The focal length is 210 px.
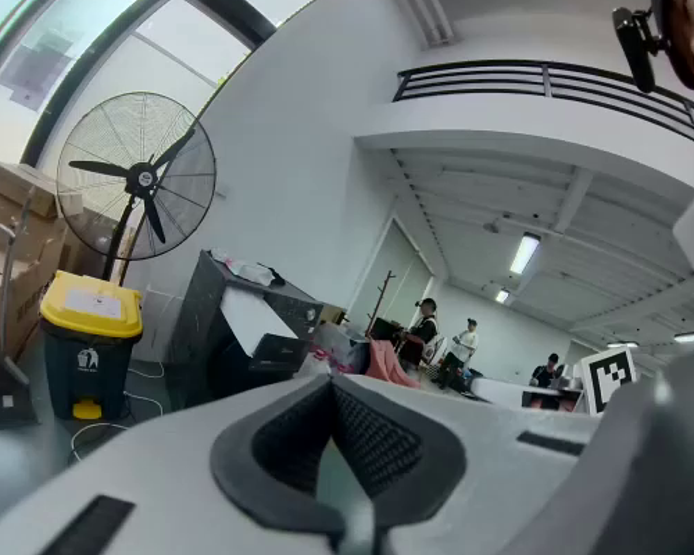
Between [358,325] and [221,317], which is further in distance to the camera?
[358,325]

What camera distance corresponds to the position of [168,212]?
32.79 inches

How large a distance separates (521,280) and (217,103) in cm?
538.1

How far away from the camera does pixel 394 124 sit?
1.671m

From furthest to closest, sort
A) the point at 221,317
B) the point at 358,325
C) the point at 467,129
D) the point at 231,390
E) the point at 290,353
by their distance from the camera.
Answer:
the point at 358,325 → the point at 467,129 → the point at 231,390 → the point at 221,317 → the point at 290,353

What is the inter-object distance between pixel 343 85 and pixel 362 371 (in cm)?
304.7

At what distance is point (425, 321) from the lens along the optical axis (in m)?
3.043

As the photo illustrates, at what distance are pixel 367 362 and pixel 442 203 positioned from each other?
8.129 feet

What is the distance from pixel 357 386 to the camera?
9.6cm

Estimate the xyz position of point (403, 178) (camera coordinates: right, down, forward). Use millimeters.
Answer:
(780, -1352, 2673)

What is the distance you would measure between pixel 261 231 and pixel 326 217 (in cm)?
70.8

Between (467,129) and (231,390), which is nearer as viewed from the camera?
(231,390)

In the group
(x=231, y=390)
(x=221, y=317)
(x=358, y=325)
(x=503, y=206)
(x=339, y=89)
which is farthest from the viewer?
(x=358, y=325)

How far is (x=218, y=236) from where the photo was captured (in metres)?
1.294

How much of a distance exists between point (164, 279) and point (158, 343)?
1.359ft

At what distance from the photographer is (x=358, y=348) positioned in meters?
2.187

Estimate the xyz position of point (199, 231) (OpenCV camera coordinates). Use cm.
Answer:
(-97.6, -31.1, 118.1)

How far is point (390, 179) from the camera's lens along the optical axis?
2.574 meters

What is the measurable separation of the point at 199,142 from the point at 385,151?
2.037 m

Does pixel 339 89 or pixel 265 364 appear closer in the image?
pixel 265 364

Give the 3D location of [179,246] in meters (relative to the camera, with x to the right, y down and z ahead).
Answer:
(-1.078, -0.203, 1.112)

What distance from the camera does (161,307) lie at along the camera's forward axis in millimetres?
956

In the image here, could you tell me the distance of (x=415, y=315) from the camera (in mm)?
5523
